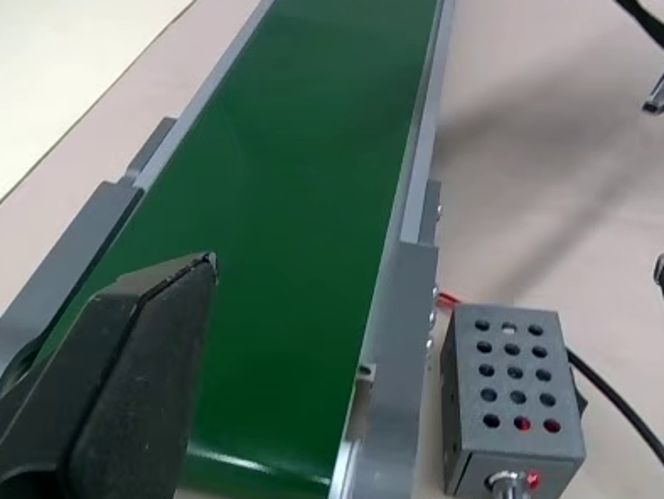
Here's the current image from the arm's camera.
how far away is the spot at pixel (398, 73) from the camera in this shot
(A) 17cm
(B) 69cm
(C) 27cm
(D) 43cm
C
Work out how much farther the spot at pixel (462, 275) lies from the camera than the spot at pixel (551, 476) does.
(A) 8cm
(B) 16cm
A
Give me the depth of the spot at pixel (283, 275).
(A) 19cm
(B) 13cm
A
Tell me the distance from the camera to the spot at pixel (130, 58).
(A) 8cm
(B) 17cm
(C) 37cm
C
